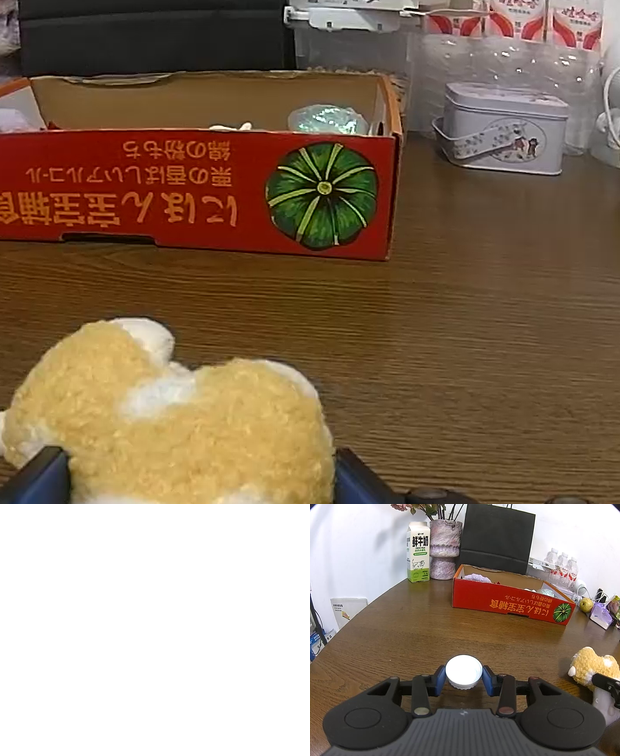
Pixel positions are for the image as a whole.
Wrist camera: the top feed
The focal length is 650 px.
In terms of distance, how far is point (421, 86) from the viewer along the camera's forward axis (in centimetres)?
58.7

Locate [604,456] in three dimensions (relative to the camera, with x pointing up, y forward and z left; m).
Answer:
(-0.070, 0.210, -0.110)

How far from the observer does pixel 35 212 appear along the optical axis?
35.2cm

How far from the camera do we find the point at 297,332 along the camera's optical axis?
0.921 ft

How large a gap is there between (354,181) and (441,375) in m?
0.118

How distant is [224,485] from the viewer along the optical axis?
11.4 cm

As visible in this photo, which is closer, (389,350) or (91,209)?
(389,350)

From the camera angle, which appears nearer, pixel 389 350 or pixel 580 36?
pixel 389 350

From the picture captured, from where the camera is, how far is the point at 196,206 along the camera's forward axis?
1.129 feet

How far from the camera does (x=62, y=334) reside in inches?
10.61

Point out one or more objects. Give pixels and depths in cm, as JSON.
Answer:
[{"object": "open red cardboard box", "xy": [143, 193], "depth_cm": 34.3}, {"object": "tin", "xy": [503, 124], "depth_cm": 51.4}]

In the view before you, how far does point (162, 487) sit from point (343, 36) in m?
0.478

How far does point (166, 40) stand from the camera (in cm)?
53.5

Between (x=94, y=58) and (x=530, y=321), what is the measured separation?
441mm

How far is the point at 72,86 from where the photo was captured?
1.781ft

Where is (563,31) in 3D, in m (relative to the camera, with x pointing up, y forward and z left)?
(0.208, 0.554, -0.244)

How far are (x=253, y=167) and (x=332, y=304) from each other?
8.3cm

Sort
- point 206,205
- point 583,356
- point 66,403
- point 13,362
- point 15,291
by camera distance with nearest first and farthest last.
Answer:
point 66,403 < point 13,362 < point 583,356 < point 15,291 < point 206,205
